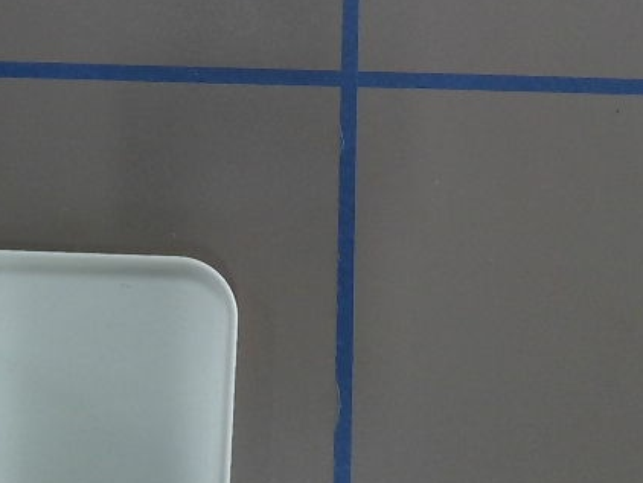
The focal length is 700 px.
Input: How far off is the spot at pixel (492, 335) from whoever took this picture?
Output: 16.6 inches
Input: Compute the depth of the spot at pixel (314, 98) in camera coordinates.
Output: 16.6 inches
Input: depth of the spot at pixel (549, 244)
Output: 16.9 inches
